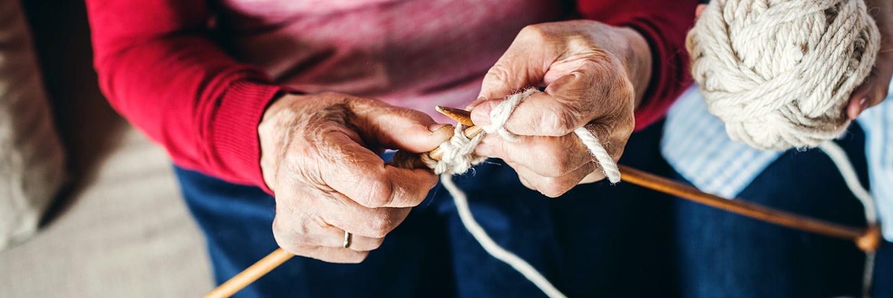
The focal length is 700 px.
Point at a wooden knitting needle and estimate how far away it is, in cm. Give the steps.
Position in the image: (724, 203)
Edges: (438, 110), (877, 246)
Size in the image = √((877 - 438)² + (246 - 110)²) = 460 px
True size ≈ 33.0 cm
Depth = focal length × true size / size in the image = 700 × 33.0 / 460 = 50.2 cm
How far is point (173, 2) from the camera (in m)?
0.494
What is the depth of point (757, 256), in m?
0.578
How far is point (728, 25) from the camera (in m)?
0.419
